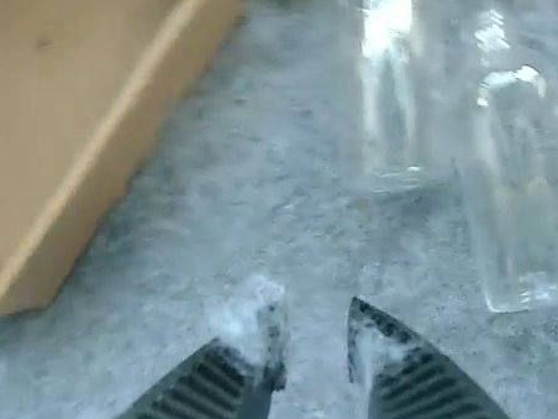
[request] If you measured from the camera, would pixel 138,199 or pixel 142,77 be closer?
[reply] That's pixel 142,77.
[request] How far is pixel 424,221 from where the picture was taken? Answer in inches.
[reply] It's 8.7 inches away.
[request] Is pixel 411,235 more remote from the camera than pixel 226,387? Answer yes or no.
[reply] yes
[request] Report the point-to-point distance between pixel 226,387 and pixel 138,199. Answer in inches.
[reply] Roughly 5.9 inches.
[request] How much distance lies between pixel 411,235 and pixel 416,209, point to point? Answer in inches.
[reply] About 0.4 inches apart.
